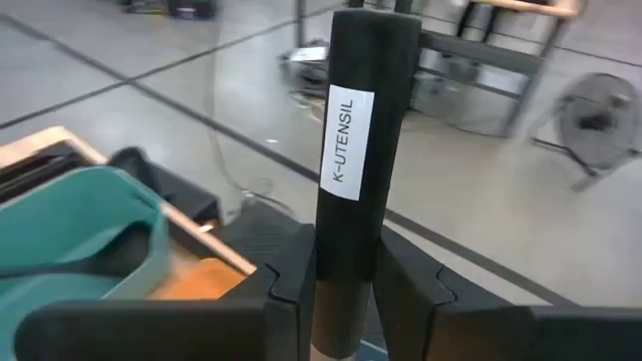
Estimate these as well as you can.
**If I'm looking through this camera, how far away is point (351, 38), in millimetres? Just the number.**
73

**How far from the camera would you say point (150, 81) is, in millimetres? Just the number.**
2735

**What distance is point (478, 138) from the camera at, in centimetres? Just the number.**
231.2

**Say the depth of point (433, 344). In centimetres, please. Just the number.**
6.1

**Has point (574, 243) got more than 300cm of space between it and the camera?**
No

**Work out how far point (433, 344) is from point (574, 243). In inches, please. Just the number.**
82.3

